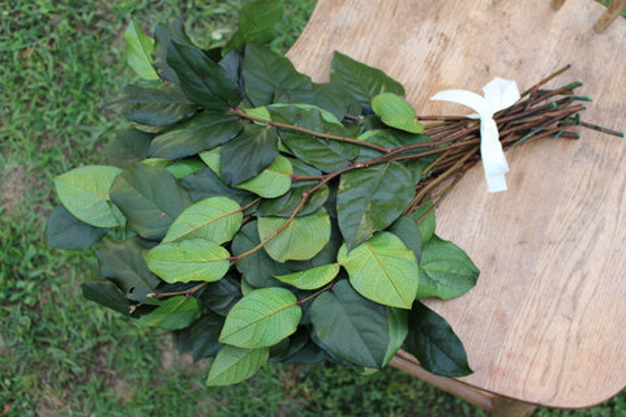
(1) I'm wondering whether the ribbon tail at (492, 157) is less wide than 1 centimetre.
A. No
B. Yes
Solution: A
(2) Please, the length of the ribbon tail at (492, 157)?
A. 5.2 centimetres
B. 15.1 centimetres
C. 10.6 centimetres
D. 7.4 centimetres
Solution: D
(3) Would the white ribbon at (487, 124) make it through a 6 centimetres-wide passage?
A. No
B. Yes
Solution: A
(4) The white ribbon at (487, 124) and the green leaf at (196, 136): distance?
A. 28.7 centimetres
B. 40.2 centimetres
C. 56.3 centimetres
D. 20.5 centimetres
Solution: A
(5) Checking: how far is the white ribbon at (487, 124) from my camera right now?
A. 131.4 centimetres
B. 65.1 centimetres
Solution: B
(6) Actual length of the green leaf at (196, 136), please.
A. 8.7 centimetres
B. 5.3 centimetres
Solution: A
